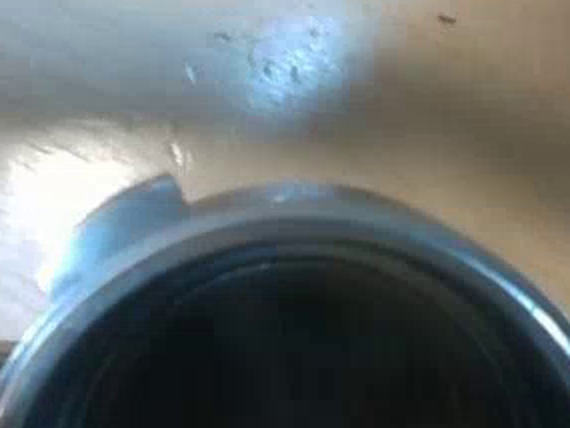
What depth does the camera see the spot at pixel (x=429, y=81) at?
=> Approx. 255 mm.
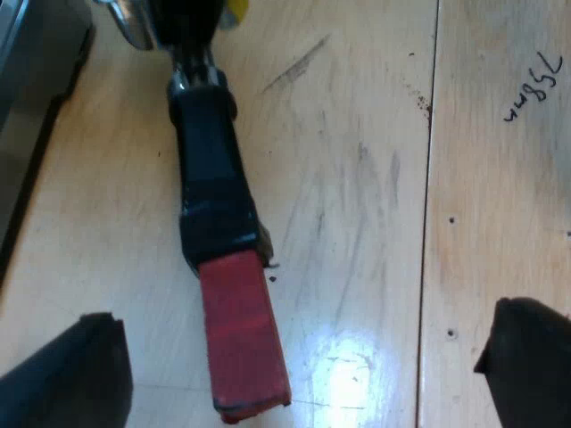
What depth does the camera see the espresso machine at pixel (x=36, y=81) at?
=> Approx. 331 mm.
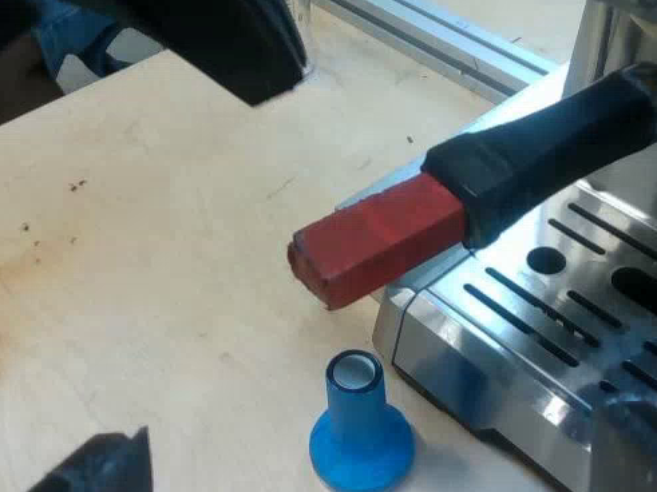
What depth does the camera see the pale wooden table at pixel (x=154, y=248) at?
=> Approx. 507 mm.
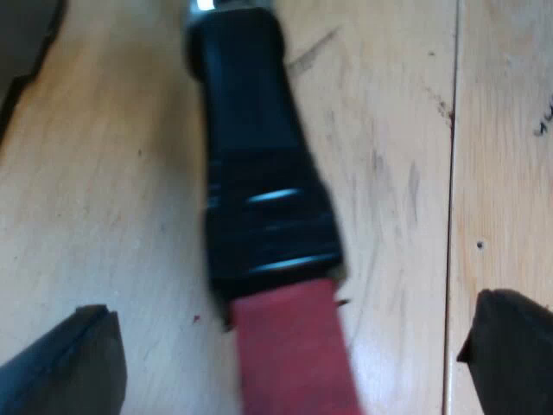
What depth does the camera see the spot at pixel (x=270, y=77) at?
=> Approx. 115 mm.
